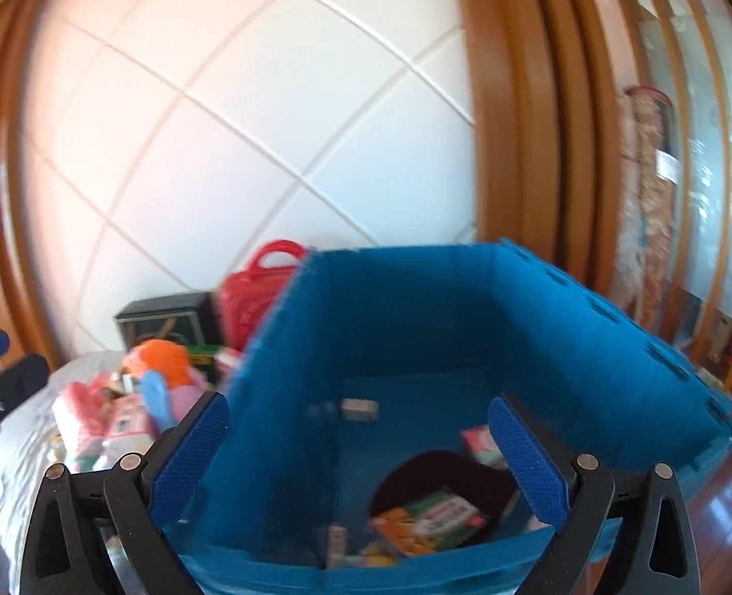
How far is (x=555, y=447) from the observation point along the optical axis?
70mm

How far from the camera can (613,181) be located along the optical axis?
648mm

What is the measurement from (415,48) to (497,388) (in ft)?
2.74

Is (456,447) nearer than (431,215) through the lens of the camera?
Yes

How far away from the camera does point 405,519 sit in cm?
30.0

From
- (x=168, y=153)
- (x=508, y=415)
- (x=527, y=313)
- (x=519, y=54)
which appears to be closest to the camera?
(x=508, y=415)

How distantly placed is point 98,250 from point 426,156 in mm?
977

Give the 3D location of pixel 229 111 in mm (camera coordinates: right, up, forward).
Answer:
(-332, 460, 625)

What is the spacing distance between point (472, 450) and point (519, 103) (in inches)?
29.85

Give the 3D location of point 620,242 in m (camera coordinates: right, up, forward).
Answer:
(0.786, 0.172, 0.727)

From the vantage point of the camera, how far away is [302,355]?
0.38 metres

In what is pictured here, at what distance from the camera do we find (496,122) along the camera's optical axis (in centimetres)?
61.2

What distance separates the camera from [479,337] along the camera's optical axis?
653mm

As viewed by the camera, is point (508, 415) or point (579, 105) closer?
point (508, 415)

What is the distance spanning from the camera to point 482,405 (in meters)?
0.57

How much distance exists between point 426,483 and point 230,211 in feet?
2.38

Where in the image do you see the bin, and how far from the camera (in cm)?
[407,341], 65.4 cm

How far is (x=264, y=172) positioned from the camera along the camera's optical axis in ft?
2.29

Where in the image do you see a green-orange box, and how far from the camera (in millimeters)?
(432,520), 302 millimeters
